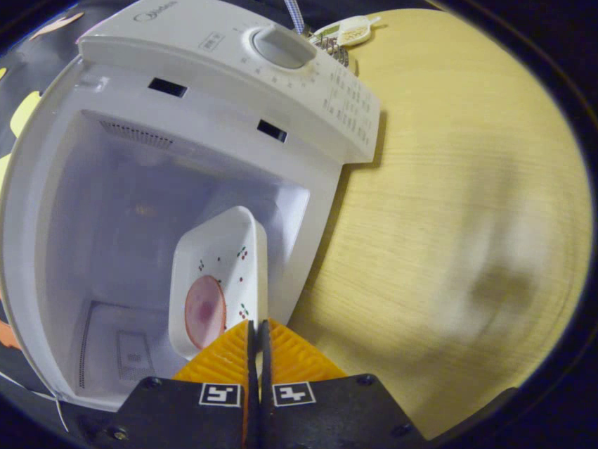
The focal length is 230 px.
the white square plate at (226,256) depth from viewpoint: 19.0cm
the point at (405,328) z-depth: 16.1cm
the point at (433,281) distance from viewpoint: 16.0cm
